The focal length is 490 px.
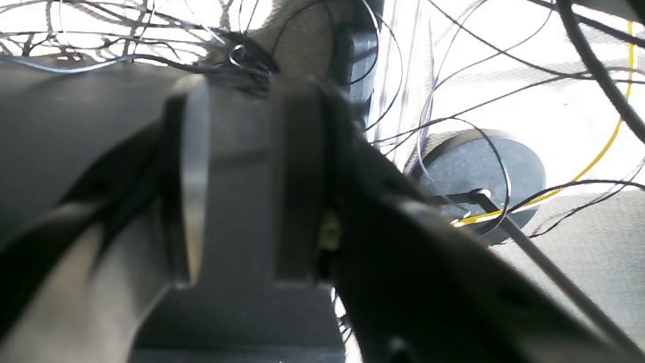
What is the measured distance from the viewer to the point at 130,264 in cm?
8.4

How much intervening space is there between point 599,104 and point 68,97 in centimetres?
78.7

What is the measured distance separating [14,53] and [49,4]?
9.2 centimetres

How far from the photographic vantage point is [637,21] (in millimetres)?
249

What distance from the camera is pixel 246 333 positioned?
27.1 centimetres

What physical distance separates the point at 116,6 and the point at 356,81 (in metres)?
0.343

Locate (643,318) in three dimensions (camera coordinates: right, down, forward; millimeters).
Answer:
(658, 279, 1138)

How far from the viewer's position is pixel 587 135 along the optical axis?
0.854 metres

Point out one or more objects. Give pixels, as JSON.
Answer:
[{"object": "yellow cable", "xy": [599, 156]}]

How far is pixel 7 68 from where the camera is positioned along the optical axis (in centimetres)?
55.7

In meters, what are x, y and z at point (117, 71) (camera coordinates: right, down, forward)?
(-0.268, -0.143, 0.594)

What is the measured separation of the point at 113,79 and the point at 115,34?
105 mm

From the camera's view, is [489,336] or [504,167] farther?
[504,167]

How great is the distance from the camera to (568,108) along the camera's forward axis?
820 millimetres

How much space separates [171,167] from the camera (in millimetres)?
89

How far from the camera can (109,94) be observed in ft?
1.714

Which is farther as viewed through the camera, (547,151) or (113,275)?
(547,151)

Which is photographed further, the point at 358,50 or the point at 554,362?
the point at 358,50
